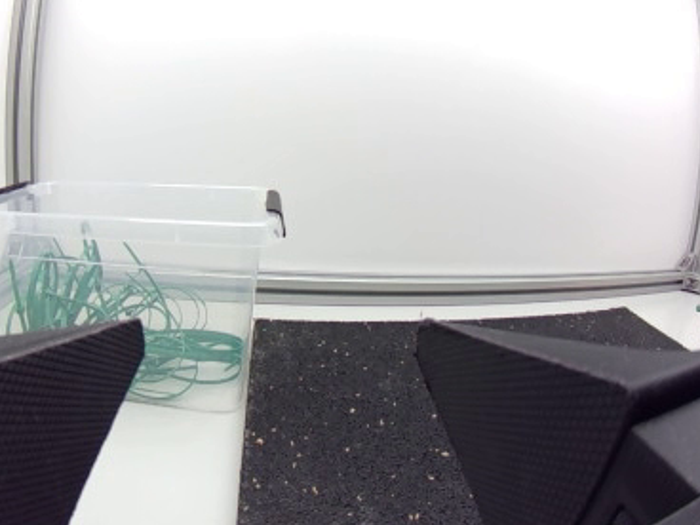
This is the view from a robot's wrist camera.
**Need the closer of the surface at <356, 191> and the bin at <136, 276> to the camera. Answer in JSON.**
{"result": "bin at <136, 276>"}

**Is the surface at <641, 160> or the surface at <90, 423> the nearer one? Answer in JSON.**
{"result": "surface at <90, 423>"}

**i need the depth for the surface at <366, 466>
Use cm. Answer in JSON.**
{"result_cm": 29.8}

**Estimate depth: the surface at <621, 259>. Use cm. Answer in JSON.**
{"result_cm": 76.2}

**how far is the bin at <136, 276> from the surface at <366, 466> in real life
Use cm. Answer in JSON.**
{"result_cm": 22.4}

